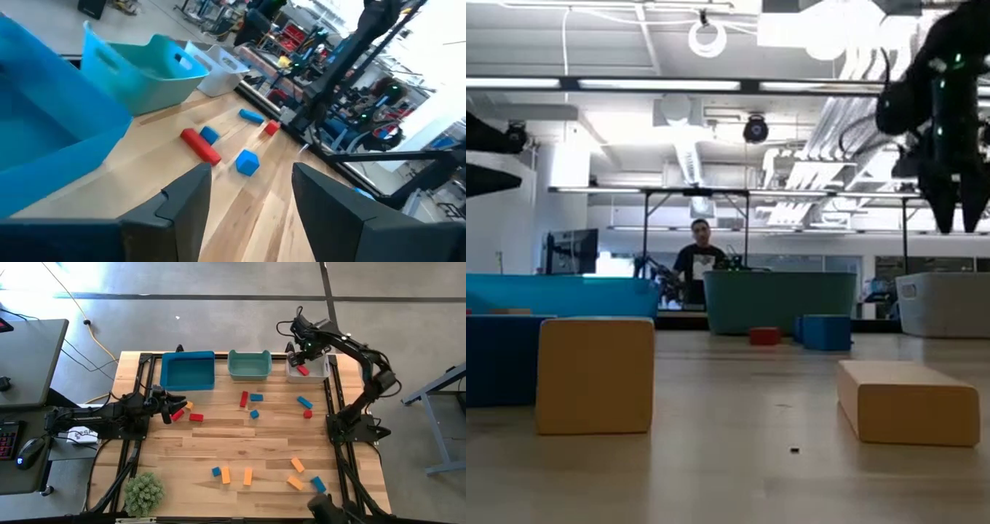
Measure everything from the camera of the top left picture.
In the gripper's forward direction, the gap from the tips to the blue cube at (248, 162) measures 264mm.
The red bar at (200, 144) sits 276mm from the gripper's fingertips.
